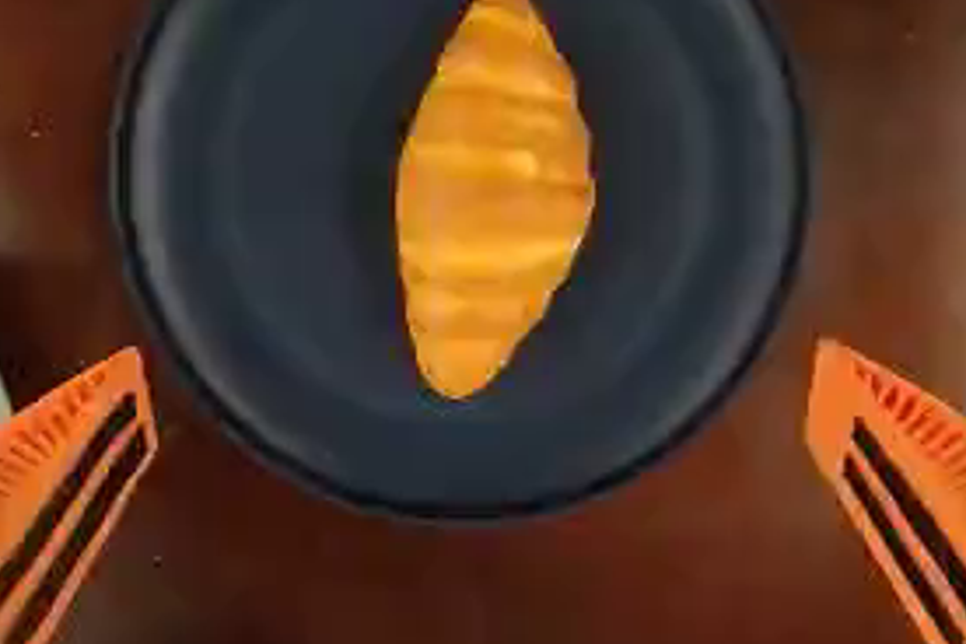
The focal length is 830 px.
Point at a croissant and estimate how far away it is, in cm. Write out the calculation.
Pixel: (495, 166)
Edges: (397, 194), (593, 194)
Span in pixels = 593 − 397 = 196 px
Actual span ≈ 6.6 cm
Distance from the camera = focal length × actual span / span in pixels = 830 × 6.6 / 196 = 27.9 cm
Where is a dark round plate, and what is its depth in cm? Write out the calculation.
Pixel: (285, 57)
Edges: (156, 324), (766, 19)
Span in pixels = √((766 − 156)² + (324 − 19)²) = 682 px
Actual span ≈ 25.2 cm
Distance from the camera = focal length × actual span / span in pixels = 830 × 25.2 / 682 = 30.7 cm
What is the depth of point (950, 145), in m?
0.310
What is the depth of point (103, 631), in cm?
34.0
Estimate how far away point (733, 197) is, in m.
0.308
